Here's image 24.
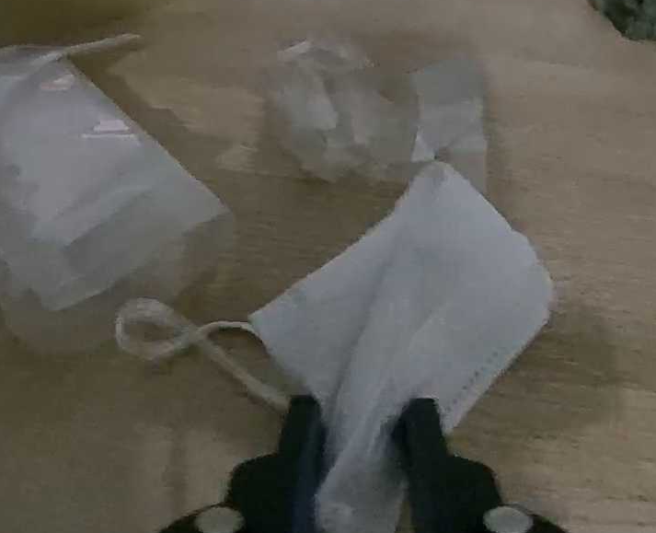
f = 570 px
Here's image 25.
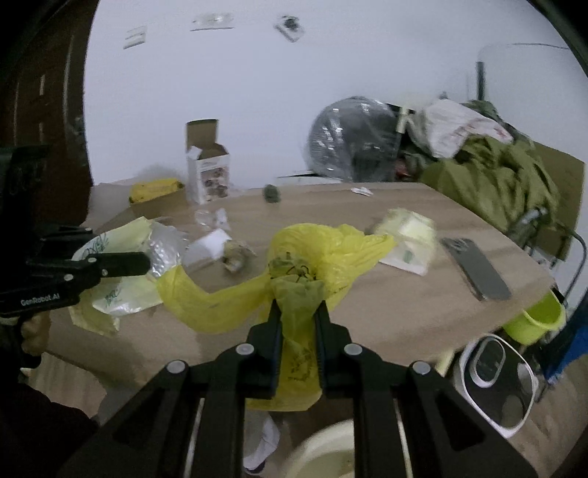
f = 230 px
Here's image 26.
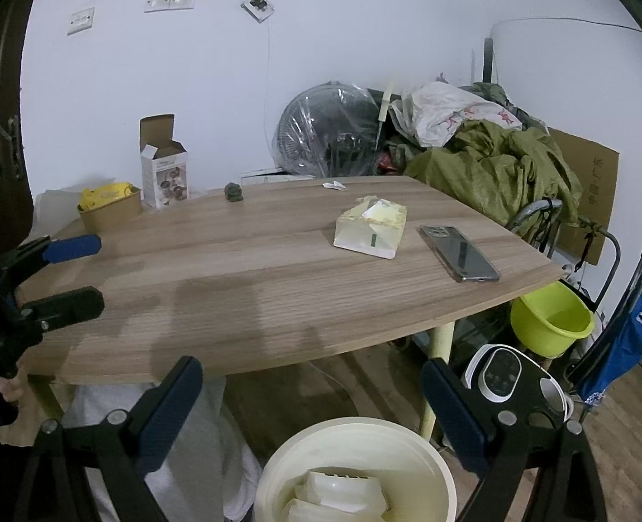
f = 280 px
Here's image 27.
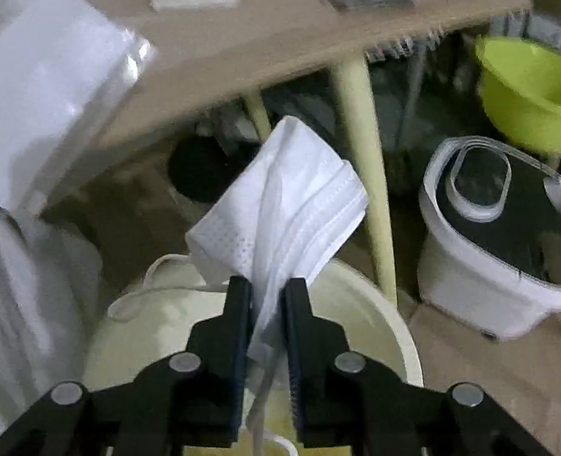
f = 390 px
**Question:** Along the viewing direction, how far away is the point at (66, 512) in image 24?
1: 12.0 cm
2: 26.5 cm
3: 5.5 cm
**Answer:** 1: 12.0 cm

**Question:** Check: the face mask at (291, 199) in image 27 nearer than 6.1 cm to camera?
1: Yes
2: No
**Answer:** 2: No

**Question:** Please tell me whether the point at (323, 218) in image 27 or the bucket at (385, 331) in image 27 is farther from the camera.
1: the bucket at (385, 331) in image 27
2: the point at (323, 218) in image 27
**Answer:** 1: the bucket at (385, 331) in image 27

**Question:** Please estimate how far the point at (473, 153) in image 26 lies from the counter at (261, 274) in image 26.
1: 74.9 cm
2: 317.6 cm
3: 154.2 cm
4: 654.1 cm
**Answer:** 1: 74.9 cm

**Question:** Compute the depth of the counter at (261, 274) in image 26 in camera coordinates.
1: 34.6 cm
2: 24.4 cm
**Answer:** 1: 34.6 cm

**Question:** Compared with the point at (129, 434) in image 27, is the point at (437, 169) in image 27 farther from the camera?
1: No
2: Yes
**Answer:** 2: Yes

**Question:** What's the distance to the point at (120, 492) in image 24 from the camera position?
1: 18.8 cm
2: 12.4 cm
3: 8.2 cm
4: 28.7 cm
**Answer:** 2: 12.4 cm

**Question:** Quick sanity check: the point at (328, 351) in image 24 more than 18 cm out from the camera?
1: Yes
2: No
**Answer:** 2: No

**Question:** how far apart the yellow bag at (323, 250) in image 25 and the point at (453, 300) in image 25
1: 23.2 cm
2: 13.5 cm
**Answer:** 1: 23.2 cm

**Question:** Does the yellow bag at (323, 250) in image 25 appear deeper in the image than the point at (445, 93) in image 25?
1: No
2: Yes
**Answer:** 1: No

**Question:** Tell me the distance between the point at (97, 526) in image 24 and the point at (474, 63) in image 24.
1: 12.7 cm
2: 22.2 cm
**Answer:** 2: 22.2 cm

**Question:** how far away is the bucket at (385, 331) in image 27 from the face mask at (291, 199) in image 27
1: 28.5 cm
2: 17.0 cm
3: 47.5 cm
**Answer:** 2: 17.0 cm

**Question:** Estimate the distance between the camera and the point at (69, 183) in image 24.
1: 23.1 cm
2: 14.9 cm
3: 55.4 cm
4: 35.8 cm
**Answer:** 2: 14.9 cm

